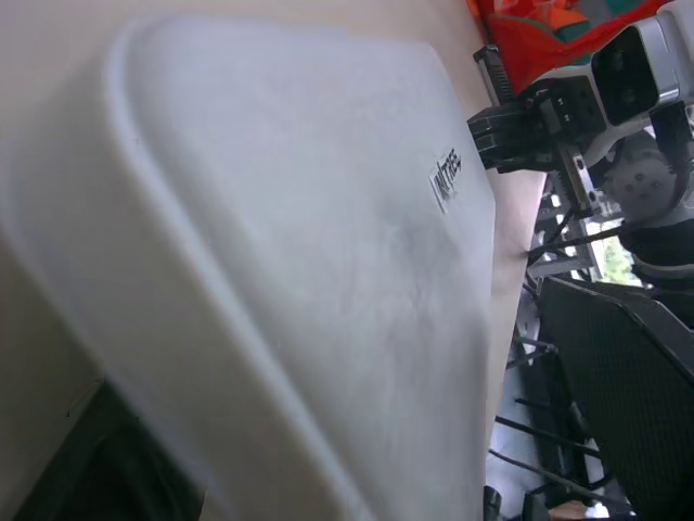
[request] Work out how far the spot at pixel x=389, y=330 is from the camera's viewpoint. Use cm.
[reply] 7.4 cm
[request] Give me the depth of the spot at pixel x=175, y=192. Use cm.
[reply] 4.9 cm
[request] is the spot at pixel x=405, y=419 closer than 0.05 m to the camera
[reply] no
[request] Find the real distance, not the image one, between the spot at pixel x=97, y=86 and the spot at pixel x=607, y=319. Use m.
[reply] 0.081 m
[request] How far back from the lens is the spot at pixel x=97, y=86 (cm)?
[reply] 4.7 cm
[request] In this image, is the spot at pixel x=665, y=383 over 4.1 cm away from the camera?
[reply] yes
